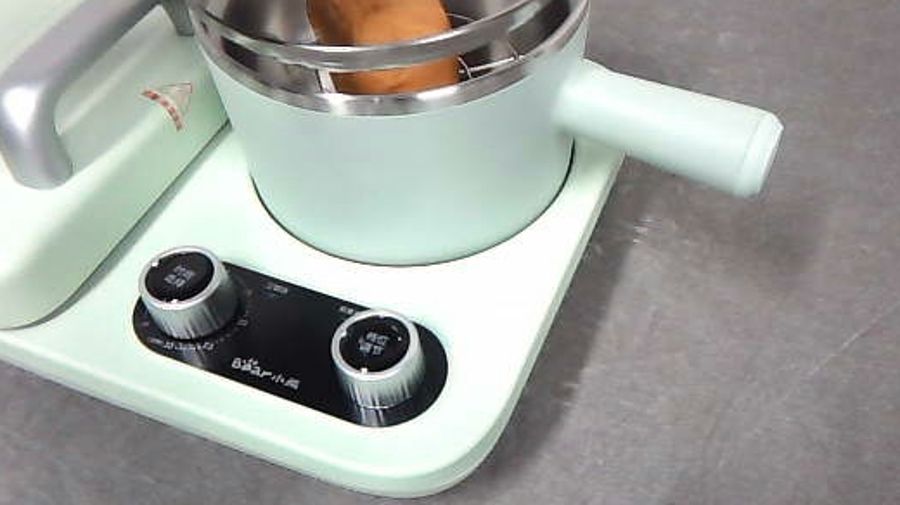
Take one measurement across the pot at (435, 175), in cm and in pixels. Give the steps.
Physical size ≈ 19.4 cm
Opposite edges: (224, 102), (732, 102)
Size in pixels = 732 - 224 = 508 px
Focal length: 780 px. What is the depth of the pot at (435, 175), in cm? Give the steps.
Depth = focal length · physical size / size in pixels = 780 · 19.4 / 508 = 29.8 cm
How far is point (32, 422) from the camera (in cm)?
36.1
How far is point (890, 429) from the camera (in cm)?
34.7
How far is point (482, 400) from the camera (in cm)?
29.9
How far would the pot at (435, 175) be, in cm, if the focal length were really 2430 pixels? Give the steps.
Depth = focal length · physical size / size in pixels = 2430 · 19.4 / 508 = 92.8 cm
